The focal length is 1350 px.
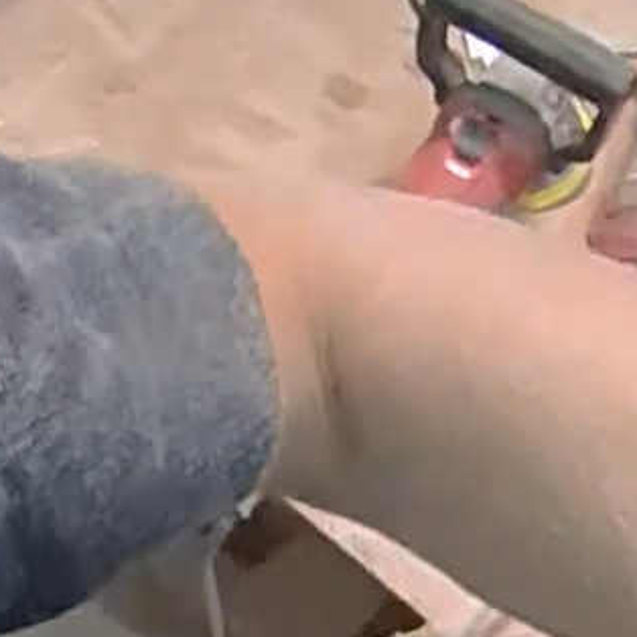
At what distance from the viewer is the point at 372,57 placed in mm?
904

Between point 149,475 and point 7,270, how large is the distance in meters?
0.044

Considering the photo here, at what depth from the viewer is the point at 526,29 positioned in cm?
69.3

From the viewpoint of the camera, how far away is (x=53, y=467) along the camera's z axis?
235 millimetres

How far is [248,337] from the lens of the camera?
25.9cm

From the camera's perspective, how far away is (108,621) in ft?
4.350

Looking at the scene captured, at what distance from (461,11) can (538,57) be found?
5.4 centimetres

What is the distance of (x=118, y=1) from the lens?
0.916 metres

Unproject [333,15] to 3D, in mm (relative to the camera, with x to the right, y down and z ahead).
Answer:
(10, -207, 911)

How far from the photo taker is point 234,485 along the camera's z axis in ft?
0.881

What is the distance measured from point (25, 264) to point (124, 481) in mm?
42

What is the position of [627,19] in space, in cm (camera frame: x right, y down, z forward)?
(21.8, -21.0, 92.8)

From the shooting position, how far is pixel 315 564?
120.9cm

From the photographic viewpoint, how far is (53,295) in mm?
242

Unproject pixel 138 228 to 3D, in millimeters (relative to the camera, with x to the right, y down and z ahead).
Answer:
(-34, -17, 261)
